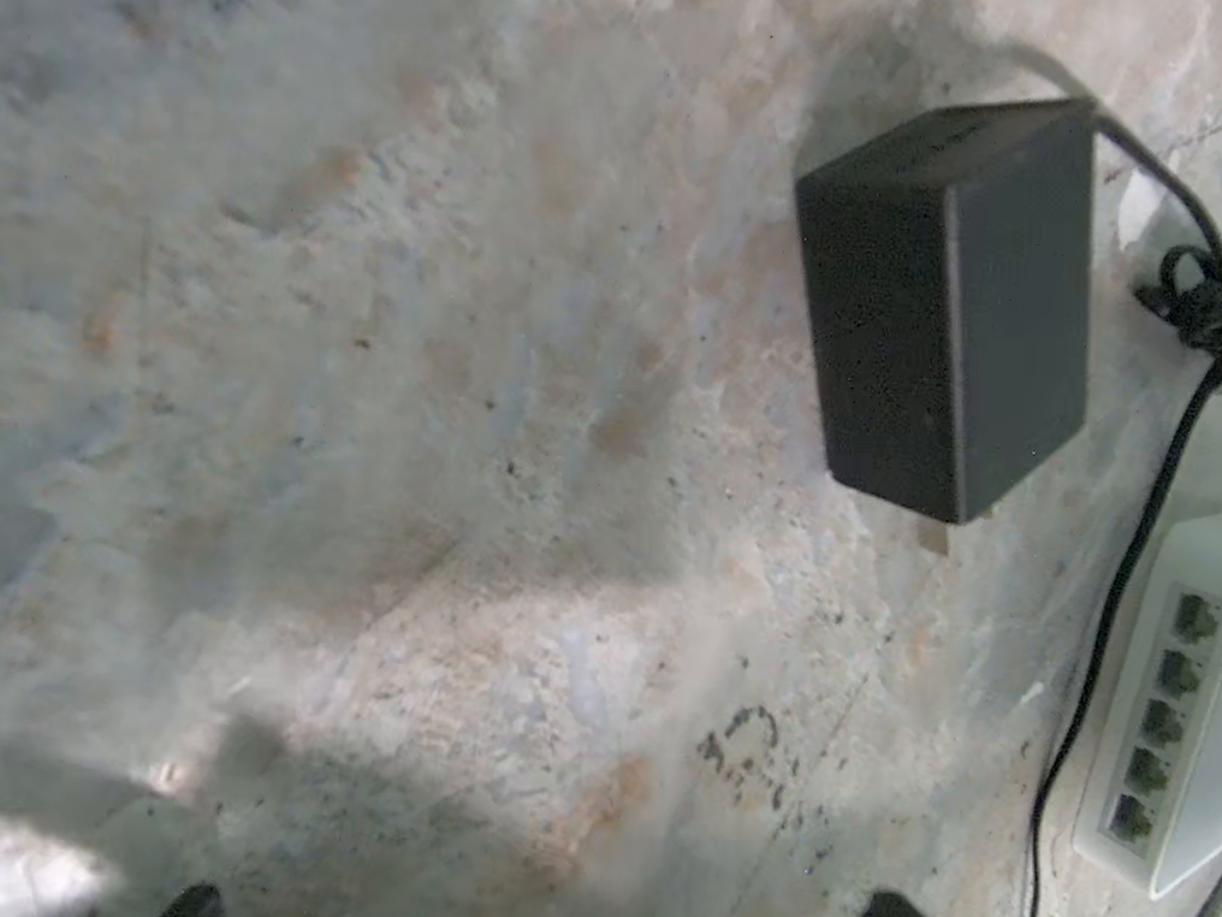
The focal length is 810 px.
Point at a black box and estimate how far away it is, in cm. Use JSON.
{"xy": [944, 225], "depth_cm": 10.3}
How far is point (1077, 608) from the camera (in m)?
0.210
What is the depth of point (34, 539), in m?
0.078
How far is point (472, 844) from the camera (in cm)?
11.8
